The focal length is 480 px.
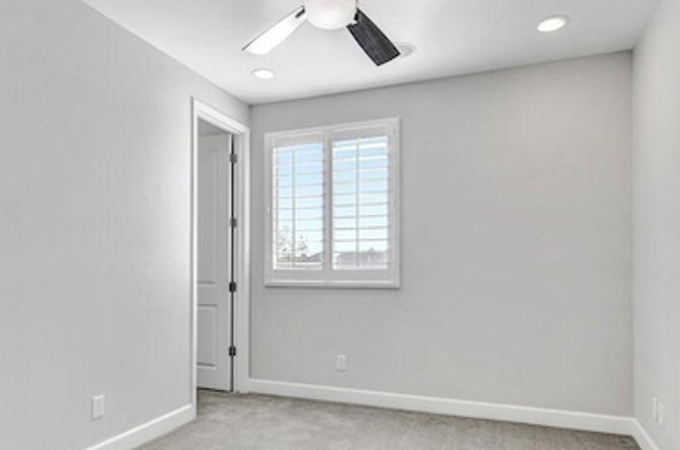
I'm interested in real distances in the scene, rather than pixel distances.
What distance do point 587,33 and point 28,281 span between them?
11.5 ft

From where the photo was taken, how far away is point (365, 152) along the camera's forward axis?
4.00 metres

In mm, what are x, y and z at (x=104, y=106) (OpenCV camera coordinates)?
(-1373, -678, 2851)

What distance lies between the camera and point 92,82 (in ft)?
9.08

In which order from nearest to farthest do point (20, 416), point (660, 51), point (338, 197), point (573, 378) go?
point (20, 416) < point (660, 51) < point (573, 378) < point (338, 197)

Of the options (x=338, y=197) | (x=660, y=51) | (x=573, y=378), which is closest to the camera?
(x=660, y=51)

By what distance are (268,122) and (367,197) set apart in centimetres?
116

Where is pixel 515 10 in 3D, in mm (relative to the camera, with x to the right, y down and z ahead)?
(986, -1202, 2853)

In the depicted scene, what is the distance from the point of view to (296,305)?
13.6ft

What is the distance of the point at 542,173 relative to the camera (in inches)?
138

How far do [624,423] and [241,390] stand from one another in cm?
298

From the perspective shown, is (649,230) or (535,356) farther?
(535,356)

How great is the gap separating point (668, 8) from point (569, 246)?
1501 mm

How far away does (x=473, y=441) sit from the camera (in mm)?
3048

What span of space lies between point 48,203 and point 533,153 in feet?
10.2

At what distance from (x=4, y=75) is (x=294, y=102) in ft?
7.73

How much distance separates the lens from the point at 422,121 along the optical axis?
3.88 metres

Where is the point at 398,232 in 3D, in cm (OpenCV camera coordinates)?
(46, 7, 384)

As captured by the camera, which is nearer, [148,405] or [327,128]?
[148,405]

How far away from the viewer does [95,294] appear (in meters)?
2.70

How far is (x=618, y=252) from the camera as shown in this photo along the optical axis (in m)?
3.31

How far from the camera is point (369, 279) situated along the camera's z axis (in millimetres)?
3908
